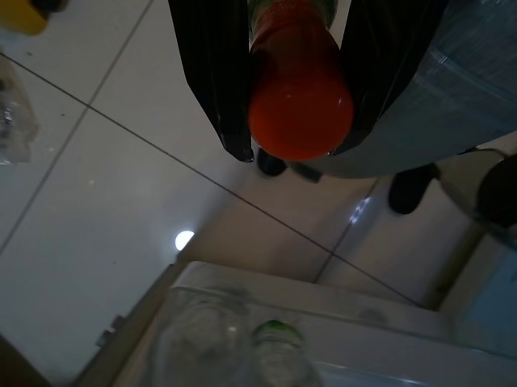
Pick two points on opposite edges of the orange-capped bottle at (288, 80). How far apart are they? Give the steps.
Real size: about 2.1 cm
Edges: (253, 80), (344, 80)
Apparent size = 344 - 253 = 91 px
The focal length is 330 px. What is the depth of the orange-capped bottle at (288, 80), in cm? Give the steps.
Depth = focal length * real size / apparent size = 330 * 2.1 / 91 = 7.6 cm
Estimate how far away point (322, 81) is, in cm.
7.1
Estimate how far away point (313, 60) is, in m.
0.075
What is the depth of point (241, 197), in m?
0.618
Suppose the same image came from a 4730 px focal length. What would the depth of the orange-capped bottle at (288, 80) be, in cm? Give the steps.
Depth = focal length * real size / apparent size = 4730 * 2.1 / 91 = 109.2 cm
